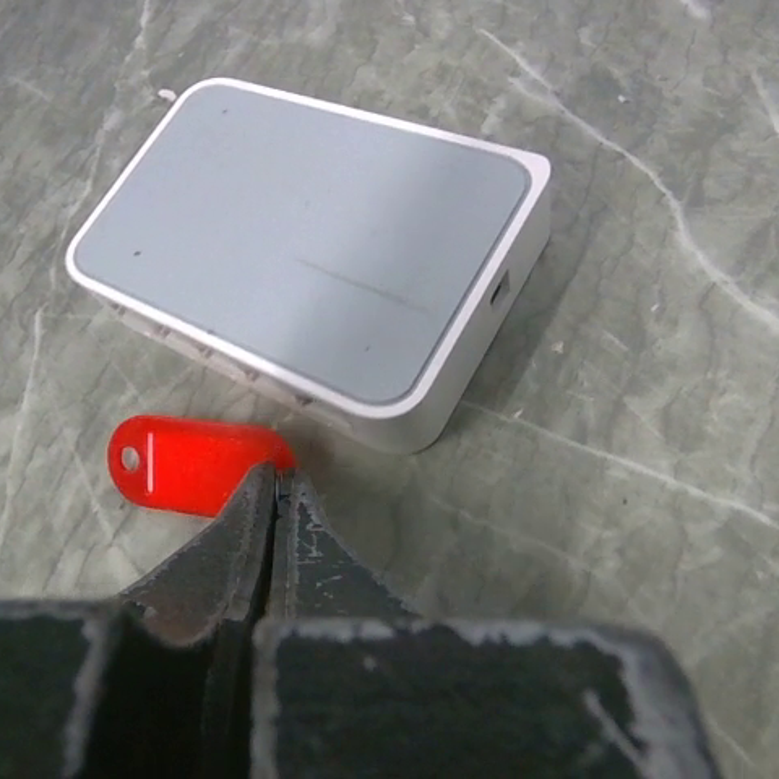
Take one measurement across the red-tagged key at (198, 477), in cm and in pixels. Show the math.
Physical size ≈ 2.1 cm
Opposite edges: (194, 514), (205, 420)
Size in the image = √((205 - 194)² + (514 - 420)²) = 95 px
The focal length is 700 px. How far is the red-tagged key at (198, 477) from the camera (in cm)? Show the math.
Depth = focal length · physical size / size in the image = 700 · 2.1 / 95 = 15.5 cm
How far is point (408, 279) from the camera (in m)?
0.147
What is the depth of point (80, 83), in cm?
24.3
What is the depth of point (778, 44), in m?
0.170
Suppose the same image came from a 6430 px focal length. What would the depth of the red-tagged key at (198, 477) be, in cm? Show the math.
Depth = focal length · physical size / size in the image = 6430 · 2.1 / 95 = 142.1 cm
